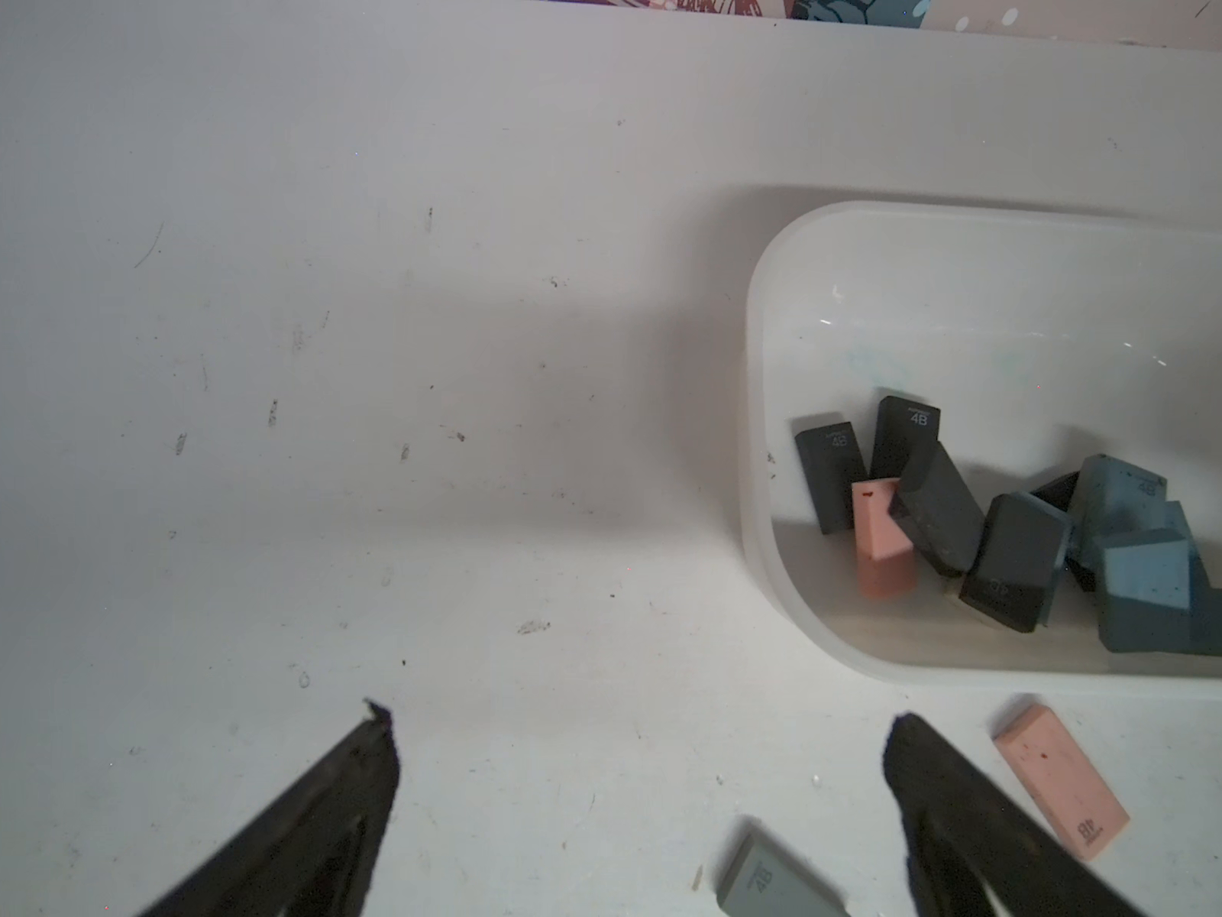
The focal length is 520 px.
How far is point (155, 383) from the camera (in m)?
0.237
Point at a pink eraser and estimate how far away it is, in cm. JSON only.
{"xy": [1082, 810], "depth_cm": 19.8}
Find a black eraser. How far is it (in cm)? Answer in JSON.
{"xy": [828, 447], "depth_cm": 22.8}
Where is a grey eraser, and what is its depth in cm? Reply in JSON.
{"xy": [767, 886], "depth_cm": 18.7}
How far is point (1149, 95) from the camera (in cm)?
31.2
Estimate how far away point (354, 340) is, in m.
0.246
